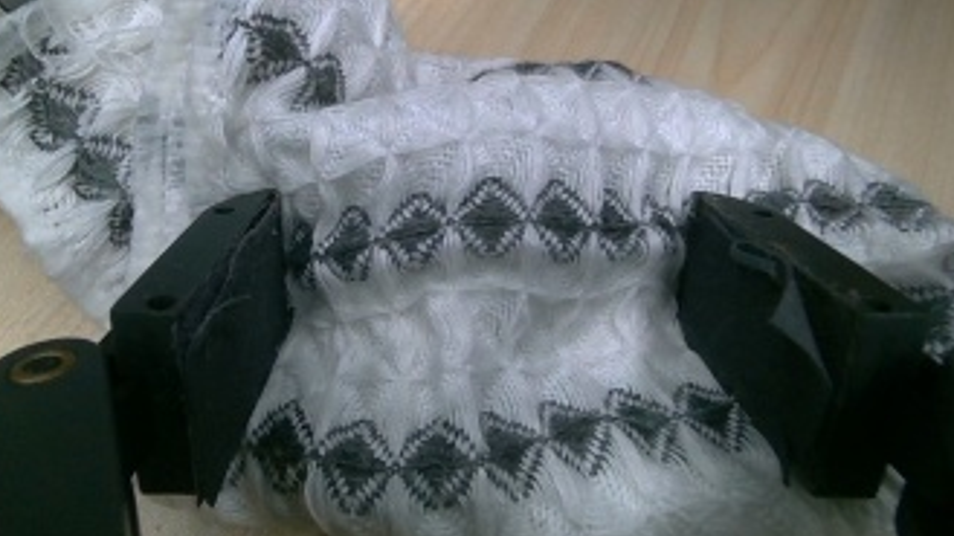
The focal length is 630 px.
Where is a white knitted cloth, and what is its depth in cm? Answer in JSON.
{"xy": [494, 415], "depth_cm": 7.5}
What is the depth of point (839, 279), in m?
0.066
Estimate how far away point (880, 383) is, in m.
0.063
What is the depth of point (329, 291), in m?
0.081
